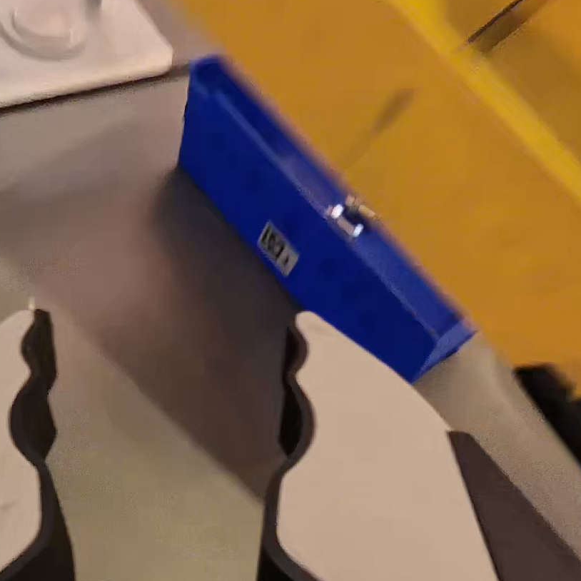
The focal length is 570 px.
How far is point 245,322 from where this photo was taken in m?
0.475

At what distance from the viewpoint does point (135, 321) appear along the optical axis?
43.4 cm

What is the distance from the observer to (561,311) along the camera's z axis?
0.279m

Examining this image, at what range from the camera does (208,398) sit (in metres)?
0.425

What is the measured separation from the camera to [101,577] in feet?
1.076

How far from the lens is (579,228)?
25.0 centimetres

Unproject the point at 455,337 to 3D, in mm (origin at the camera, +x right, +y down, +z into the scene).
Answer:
(119, 41, 476)

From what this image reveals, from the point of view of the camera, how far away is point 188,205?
0.518 meters

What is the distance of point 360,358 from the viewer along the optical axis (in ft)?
0.370

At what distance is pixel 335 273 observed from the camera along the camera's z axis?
461 millimetres
